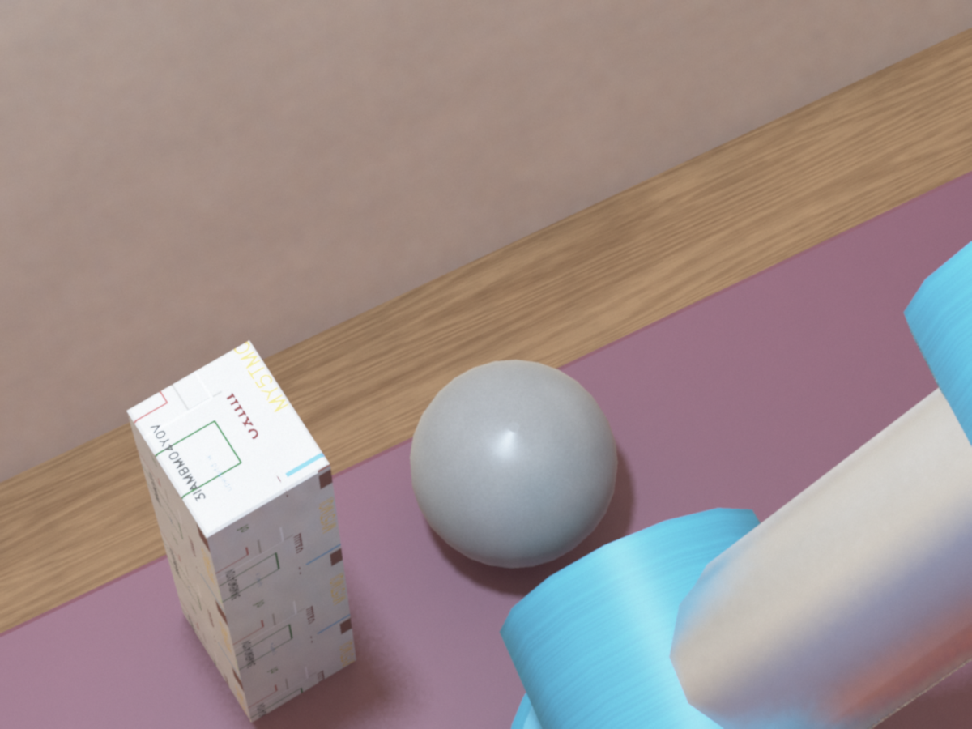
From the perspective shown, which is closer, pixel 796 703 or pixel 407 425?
pixel 796 703

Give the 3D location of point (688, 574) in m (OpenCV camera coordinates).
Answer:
(0.058, 0.060, 1.002)

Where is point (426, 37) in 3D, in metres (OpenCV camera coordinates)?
(-0.029, -0.158, 1.695)

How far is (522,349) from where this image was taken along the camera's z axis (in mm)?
1954

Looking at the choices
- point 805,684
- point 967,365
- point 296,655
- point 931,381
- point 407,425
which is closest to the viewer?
point 967,365

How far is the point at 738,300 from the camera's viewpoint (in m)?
1.186

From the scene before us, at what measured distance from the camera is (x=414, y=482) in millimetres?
1121

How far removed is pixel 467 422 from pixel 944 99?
961mm

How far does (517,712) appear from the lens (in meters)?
1.100

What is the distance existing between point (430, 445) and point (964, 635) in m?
0.226

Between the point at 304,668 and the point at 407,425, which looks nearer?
the point at 304,668

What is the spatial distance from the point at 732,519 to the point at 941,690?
14.9 cm

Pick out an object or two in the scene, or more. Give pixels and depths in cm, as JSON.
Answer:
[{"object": "ball", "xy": [513, 463], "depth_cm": 109.5}]

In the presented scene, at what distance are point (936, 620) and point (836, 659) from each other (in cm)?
3.3

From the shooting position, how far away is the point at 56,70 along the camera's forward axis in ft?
5.071

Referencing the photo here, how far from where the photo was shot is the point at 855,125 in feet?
6.573

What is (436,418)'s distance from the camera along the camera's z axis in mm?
1112

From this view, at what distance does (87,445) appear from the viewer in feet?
6.344
